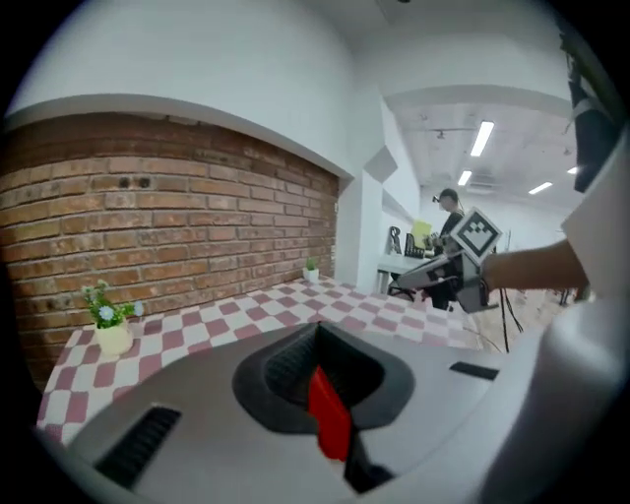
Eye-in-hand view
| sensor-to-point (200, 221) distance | 0.455 m |
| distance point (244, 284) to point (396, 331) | 0.620 m |
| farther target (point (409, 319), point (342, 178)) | point (342, 178) |
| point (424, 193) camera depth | 4.556 m |
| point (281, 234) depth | 0.738 m |
